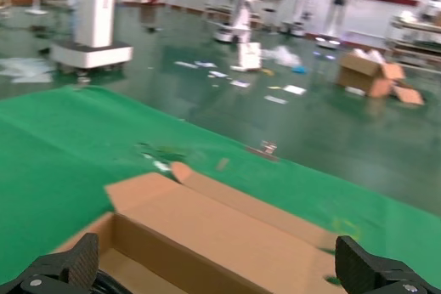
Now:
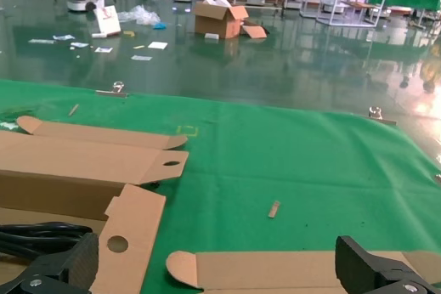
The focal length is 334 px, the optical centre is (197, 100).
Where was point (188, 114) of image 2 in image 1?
[346, 204]
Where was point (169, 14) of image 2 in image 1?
[310, 59]
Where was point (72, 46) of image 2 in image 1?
[211, 74]
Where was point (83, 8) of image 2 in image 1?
[228, 39]
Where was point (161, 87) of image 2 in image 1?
[290, 134]
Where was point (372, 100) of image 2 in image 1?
out of view
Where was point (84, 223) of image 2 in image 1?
out of view
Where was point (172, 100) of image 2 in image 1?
[327, 180]
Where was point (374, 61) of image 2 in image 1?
out of view
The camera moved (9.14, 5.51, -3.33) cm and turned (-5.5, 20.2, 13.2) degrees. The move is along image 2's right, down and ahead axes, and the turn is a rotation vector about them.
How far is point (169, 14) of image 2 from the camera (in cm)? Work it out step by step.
In image 1: (310, 59)
Lens distortion: small
Corrected for the turn = (310, 59) rotated by (5.5, -20.2, -13.2) degrees = (175, 18)
Parallax in x = 175 - 169 = 6 px, too small to triangulate
Estimated depth ≈ 487.0 cm
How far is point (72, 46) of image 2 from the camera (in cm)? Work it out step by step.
In image 1: (211, 74)
Lens distortion: small
Corrected for the turn = (211, 74) rotated by (5.5, -20.2, -13.2) degrees = (79, 51)
Parallax in x = 79 - 72 = 7 px, too small to triangulate
Estimated depth ≈ 346.5 cm
